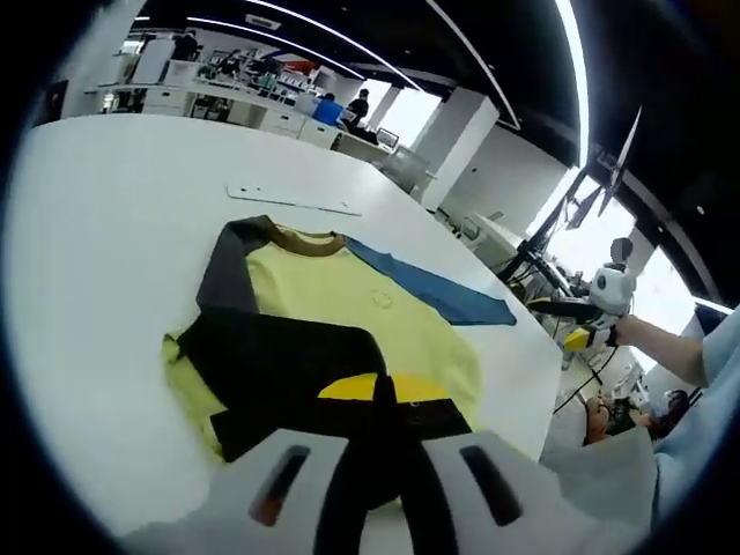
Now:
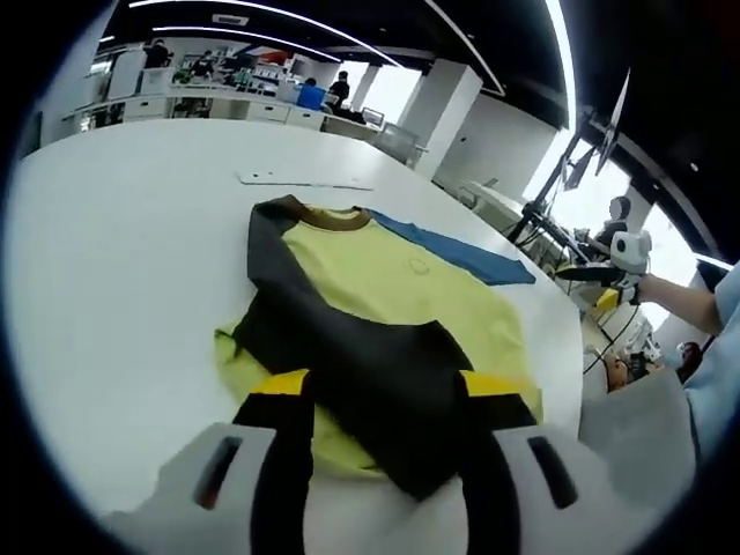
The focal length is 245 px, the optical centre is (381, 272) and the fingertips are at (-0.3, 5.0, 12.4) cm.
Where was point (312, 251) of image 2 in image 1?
[272, 275]
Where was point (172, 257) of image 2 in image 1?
[145, 261]
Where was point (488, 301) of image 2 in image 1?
[448, 342]
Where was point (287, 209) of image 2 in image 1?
[259, 229]
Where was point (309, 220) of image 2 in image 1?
[279, 242]
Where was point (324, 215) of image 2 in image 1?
[295, 238]
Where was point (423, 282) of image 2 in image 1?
[382, 317]
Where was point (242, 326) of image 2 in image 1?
[185, 336]
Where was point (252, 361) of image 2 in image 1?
[191, 369]
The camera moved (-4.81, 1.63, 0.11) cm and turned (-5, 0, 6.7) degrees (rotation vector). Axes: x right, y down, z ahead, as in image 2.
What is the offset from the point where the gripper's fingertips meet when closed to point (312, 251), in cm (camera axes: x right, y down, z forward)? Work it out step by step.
Match in image 1: (272, 275)
Lens distortion: too large to triangulate
Estimated depth ~ 24.9 cm
Right of the camera ~ -7.2 cm
Down from the camera ~ -2.2 cm
Offset = (right, down, depth) - fingertips = (-7.2, -2.2, 24.9) - (-0.3, 5.0, 12.4) = (-6.9, -7.2, 12.5) cm
If I closed now, would that point be between the fingertips? no
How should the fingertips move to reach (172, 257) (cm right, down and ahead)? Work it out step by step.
Match in image 1: (145, 261)
Lens distortion: too large to triangulate
Estimated depth ~ 16.2 cm
Right of the camera ~ -19.0 cm
Down from the camera ~ -1.4 cm
Offset = (right, down, depth) - fingertips = (-19.0, -1.4, 16.2) - (-0.3, 5.0, 12.4) = (-18.7, -6.4, 3.8) cm
If I closed now, would that point be between the fingertips? no
